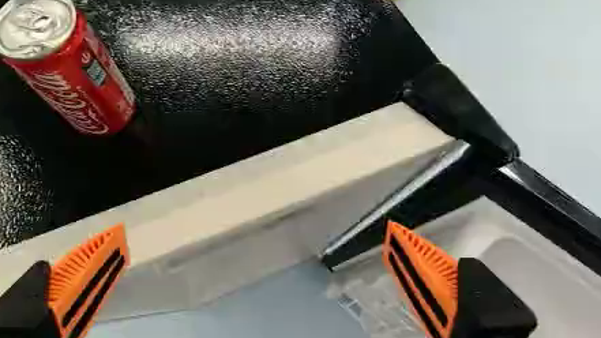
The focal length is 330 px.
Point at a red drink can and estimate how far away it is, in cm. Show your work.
Position in the image: (70, 71)
Endpoints: (37, 93), (96, 34)
Apparent size = √((96 - 37)² + (93 - 34)²) = 83 px
Real size ≈ 5.8 cm
Distance from the camera = focal length × real size / apparent size = 330 × 5.8 / 83 = 23.1 cm
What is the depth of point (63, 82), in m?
0.221
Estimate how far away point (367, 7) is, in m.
0.336
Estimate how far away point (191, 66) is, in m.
0.316
